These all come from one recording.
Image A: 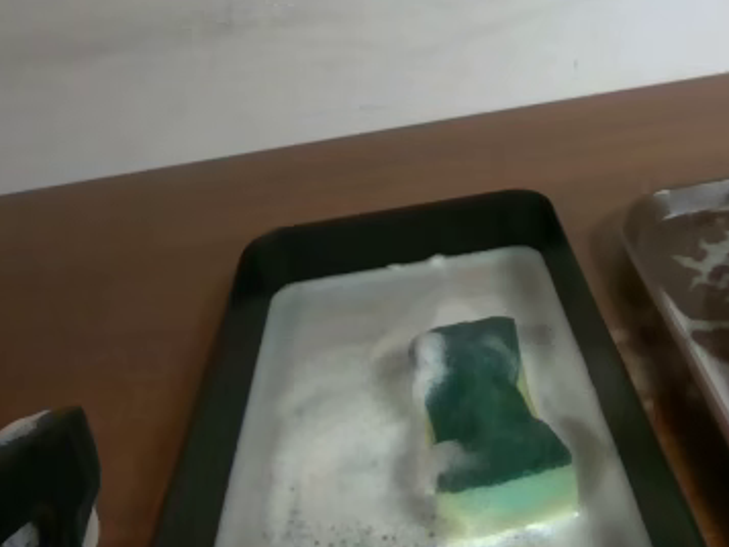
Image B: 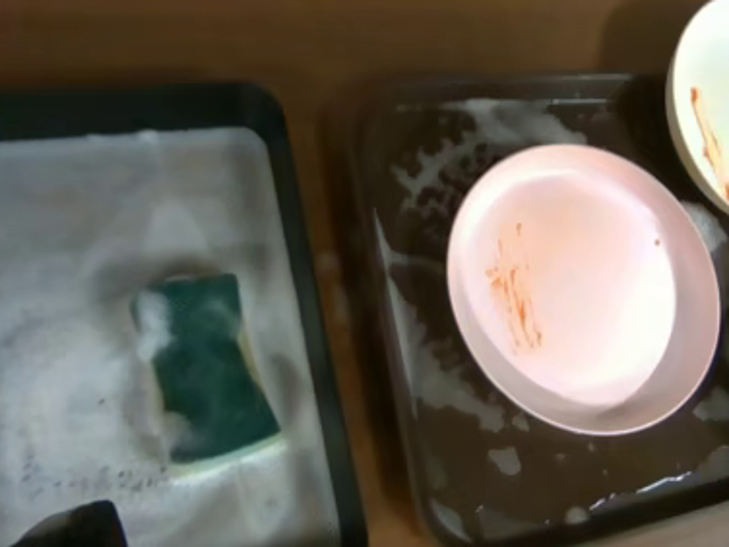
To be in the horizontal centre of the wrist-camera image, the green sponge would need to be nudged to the right.
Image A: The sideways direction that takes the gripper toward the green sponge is right.
